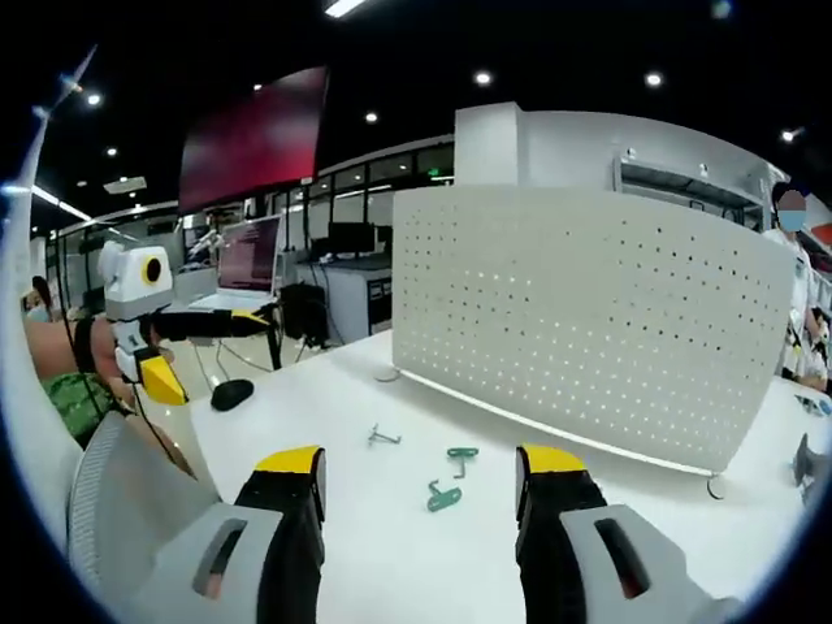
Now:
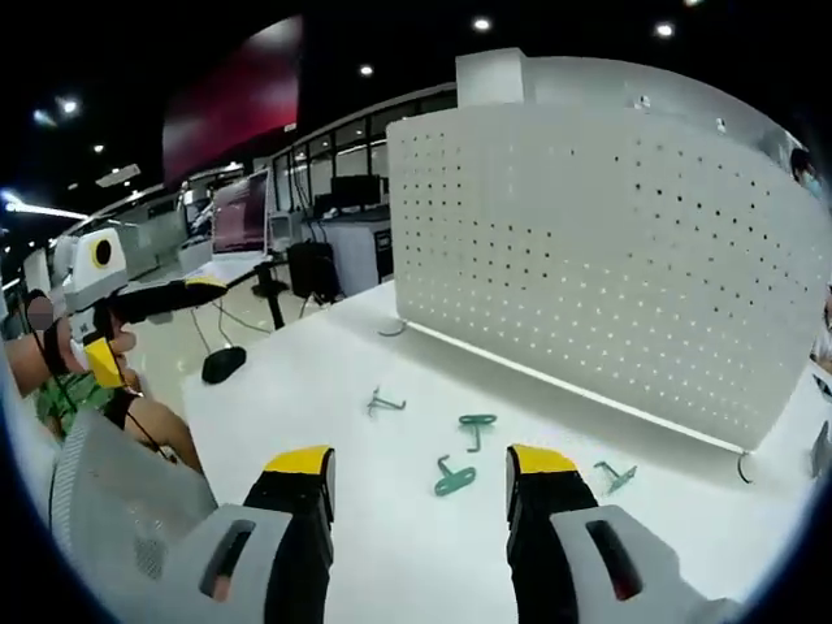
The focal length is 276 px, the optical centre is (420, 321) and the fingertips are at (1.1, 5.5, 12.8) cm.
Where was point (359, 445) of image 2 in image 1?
[359, 470]
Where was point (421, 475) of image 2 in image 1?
[414, 495]
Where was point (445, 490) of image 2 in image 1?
[436, 507]
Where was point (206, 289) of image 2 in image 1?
[248, 322]
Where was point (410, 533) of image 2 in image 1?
[405, 541]
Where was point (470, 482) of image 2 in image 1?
[457, 501]
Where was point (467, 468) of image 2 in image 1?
[454, 489]
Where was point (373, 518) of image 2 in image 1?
[370, 531]
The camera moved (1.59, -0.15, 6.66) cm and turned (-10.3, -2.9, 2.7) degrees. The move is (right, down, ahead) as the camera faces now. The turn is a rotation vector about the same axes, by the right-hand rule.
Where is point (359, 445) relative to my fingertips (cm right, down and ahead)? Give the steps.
Match in image 1: (359, 470)
Lens distortion: too large to triangulate
Estimated depth: about 28.6 cm
Right of the camera: about -6.9 cm
Down from the camera: about 14.1 cm
From the fingertips = (right, down, depth) - fingertips = (-6.9, 14.1, 28.6) - (1.1, 5.5, 12.8) = (-8.0, 8.6, 15.8) cm
Between the fingers? no
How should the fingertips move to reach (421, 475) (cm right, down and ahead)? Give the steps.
Match in image 1: (414, 495)
Lens distortion: too large to triangulate
Estimated depth: about 25.1 cm
Right of the camera: about 0.1 cm
Down from the camera: about 15.7 cm
From the fingertips = (right, down, depth) - fingertips = (0.1, 15.7, 25.1) - (1.1, 5.5, 12.8) = (-1.0, 10.2, 12.3) cm
Between the fingers? no
